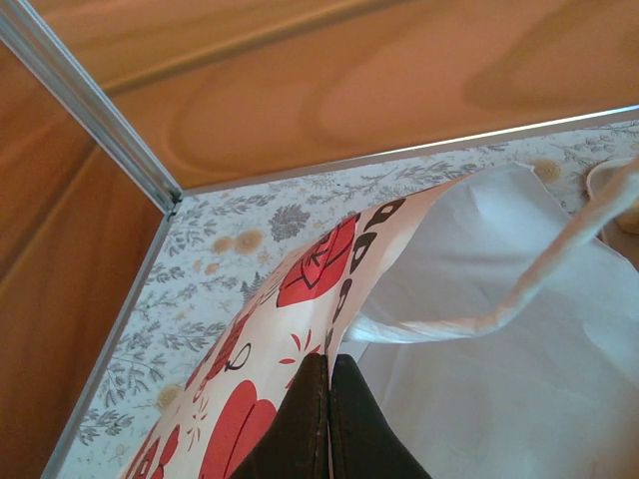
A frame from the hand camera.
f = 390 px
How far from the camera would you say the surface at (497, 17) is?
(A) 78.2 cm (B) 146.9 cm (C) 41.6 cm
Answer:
(C) 41.6 cm
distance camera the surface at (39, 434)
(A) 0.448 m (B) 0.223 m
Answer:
(A) 0.448 m
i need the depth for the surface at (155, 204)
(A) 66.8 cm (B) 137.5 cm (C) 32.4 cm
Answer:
(A) 66.8 cm
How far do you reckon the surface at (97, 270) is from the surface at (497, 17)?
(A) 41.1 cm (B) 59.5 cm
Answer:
(B) 59.5 cm
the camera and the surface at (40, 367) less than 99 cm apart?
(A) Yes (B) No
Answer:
(A) Yes
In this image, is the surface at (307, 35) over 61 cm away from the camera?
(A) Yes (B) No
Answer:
(B) No
